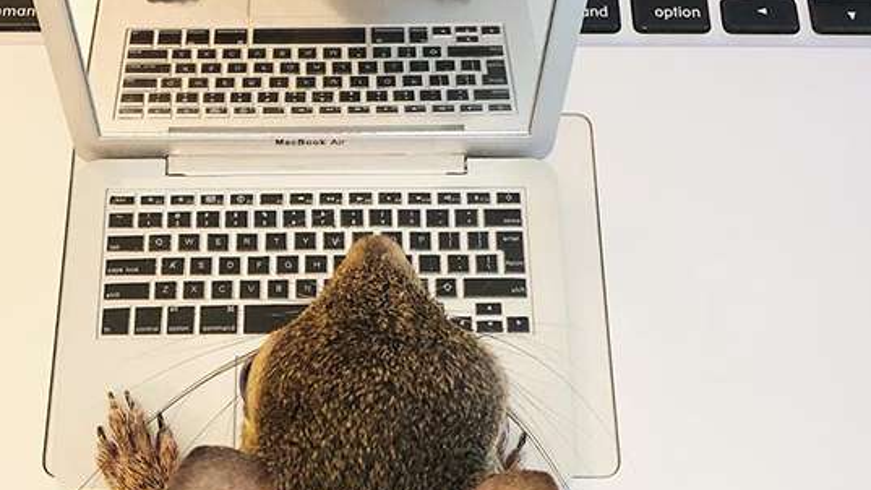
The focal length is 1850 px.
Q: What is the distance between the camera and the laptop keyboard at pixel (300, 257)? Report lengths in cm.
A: 40.4 cm.
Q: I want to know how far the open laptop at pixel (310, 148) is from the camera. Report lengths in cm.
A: Somewhere near 40.7 cm.
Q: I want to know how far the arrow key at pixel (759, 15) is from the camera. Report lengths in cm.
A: I'd say 41.4 cm.
